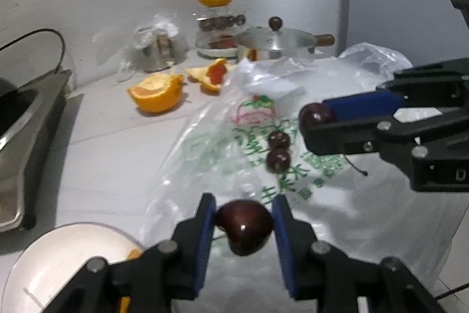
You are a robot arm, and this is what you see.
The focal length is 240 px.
The dark cherry at (247, 222) — depth, in inches?
~4in

How wide should I open the fingers to get around the dark cherry at (247, 222), in inches?
~1in

Please tell me the depth of the white plate at (51, 259) as seen from the camera. Answer in inches.
~6in

